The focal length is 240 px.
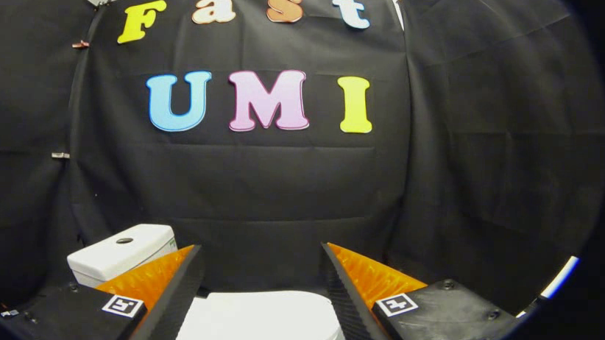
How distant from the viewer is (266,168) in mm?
990

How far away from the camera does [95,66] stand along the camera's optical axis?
2.761 ft

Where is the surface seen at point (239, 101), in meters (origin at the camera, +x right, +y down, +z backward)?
(-0.268, -0.342, -0.979)

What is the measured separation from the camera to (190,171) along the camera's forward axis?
932 mm

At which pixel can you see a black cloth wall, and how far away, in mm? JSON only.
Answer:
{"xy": [258, 192], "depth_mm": 987}

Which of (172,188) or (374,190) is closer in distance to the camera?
(172,188)

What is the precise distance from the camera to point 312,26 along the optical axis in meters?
1.054

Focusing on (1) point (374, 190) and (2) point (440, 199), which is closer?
(2) point (440, 199)

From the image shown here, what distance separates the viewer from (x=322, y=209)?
103.9 cm

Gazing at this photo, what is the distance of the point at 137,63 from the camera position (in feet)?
2.933

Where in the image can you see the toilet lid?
[258,325]

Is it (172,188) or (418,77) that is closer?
(172,188)

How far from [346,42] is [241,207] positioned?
1061 millimetres

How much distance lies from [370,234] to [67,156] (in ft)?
5.230

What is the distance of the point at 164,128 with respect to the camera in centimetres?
91.2

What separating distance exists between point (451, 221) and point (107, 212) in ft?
5.123

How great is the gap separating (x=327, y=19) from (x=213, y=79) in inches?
28.74

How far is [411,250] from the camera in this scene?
102.7cm

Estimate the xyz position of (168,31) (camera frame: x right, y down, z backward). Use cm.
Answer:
(-68.9, -84.5, -92.9)
